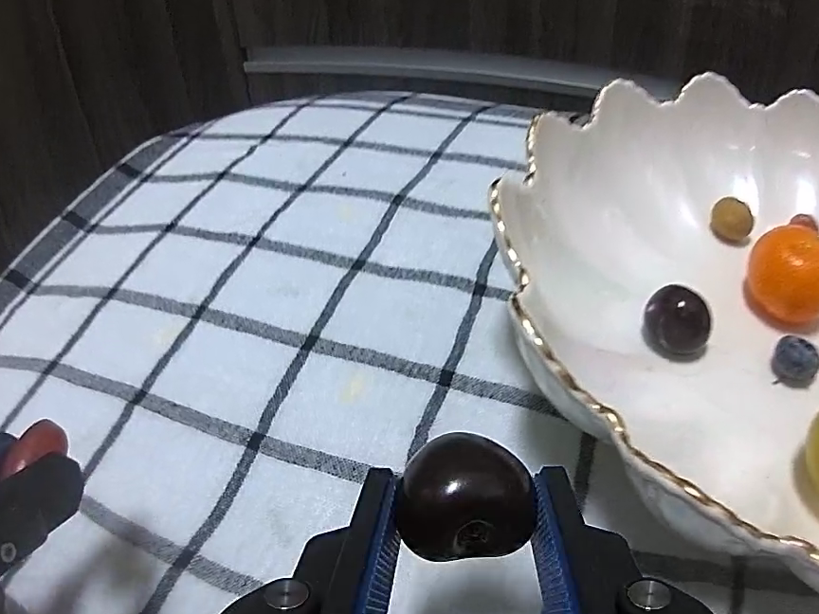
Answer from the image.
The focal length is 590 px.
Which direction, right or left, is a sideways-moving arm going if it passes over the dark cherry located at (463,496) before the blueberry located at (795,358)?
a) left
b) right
b
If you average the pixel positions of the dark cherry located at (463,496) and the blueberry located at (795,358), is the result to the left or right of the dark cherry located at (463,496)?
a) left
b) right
b
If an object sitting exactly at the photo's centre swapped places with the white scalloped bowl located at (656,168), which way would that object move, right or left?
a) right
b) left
a
